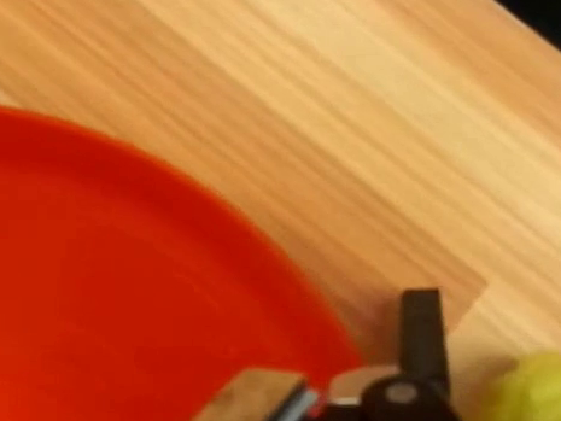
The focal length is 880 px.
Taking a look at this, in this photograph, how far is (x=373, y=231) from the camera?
0.611 ft

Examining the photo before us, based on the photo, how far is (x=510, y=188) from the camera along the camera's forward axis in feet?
0.606

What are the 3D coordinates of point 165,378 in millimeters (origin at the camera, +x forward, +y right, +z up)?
(175, -22, -32)

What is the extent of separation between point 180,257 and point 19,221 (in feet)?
0.101

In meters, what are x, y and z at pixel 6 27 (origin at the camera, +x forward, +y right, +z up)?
(0.197, -0.055, 0.038)

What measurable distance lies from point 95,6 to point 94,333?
0.226ft

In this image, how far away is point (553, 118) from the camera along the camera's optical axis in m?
0.185

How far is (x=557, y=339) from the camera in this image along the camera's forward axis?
180 millimetres

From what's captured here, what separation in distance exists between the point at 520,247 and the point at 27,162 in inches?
3.90

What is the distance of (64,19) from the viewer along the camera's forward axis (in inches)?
7.72

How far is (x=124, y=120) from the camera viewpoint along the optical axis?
0.193 meters

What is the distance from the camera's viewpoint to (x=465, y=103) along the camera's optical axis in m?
0.188

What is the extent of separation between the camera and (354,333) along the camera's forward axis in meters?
0.183

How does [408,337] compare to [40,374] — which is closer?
[408,337]

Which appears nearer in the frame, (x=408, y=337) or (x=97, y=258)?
(x=408, y=337)

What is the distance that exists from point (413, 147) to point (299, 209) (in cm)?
2.7

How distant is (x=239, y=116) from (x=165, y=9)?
0.027 metres

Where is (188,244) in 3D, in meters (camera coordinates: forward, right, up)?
(0.175, -0.017, -0.007)

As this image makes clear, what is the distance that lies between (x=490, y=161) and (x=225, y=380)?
71 mm

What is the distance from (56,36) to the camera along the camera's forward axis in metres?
0.196
